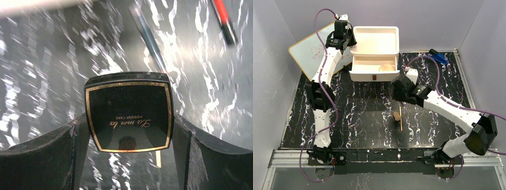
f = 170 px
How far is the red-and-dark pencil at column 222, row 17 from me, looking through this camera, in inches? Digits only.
10.0
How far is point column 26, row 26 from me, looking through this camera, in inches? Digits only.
13.1
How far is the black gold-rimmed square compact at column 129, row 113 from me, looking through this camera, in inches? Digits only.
5.0
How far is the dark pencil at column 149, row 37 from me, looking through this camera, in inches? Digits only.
11.1
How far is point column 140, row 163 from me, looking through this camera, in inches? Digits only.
12.6
